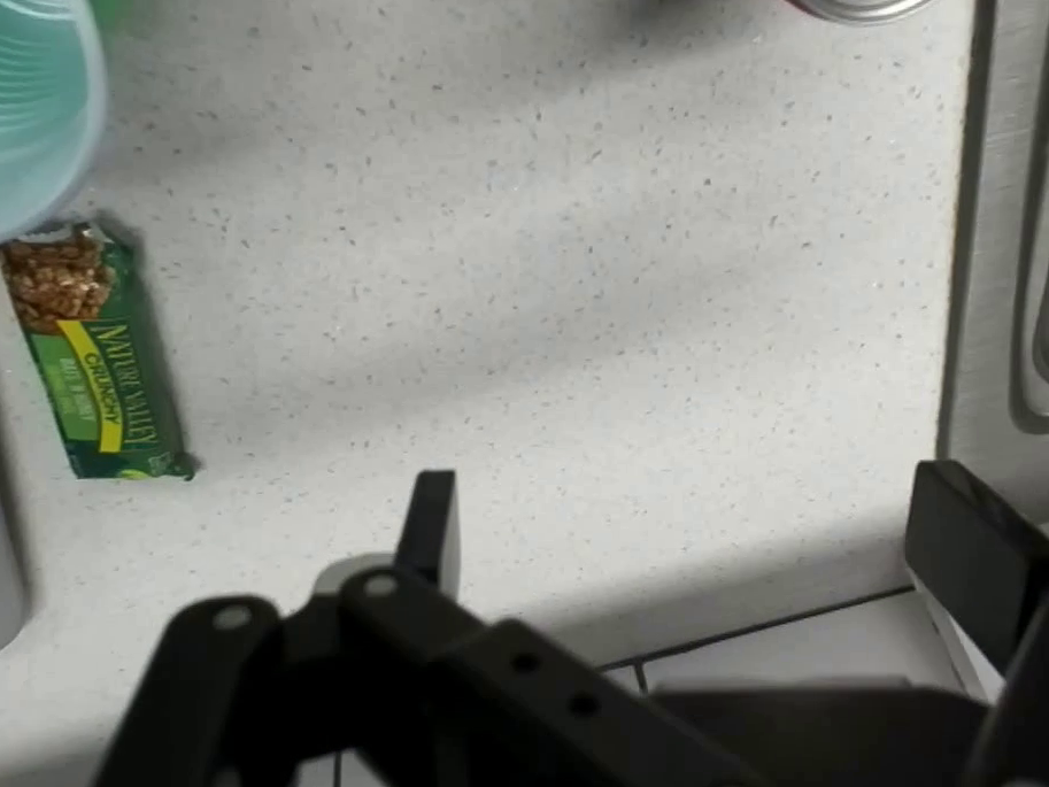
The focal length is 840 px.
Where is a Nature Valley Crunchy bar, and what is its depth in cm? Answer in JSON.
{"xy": [67, 265], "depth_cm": 29.9}
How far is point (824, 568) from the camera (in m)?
0.503
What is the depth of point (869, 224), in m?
0.352
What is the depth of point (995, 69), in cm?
31.1
